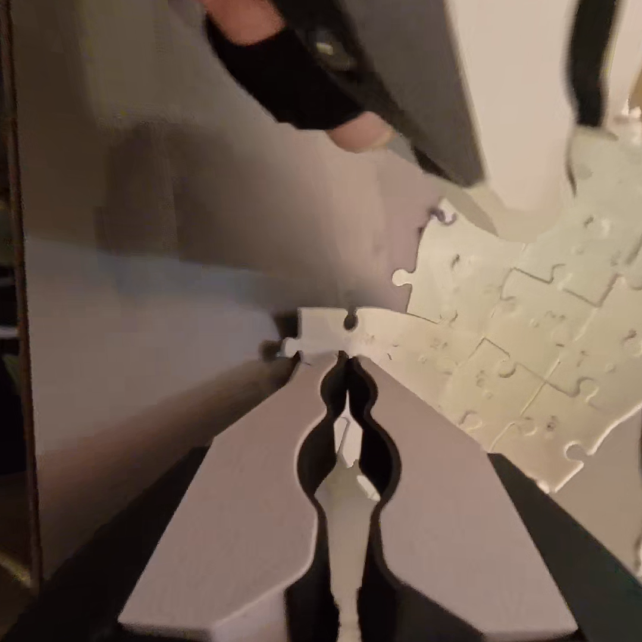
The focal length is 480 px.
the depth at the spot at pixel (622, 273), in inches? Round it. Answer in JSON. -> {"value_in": 5}
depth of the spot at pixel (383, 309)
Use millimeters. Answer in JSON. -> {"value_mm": 163}
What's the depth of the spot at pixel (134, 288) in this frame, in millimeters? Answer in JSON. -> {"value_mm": 125}
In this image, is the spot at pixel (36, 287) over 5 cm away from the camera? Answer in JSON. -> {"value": true}
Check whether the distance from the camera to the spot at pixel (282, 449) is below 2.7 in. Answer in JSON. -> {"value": false}
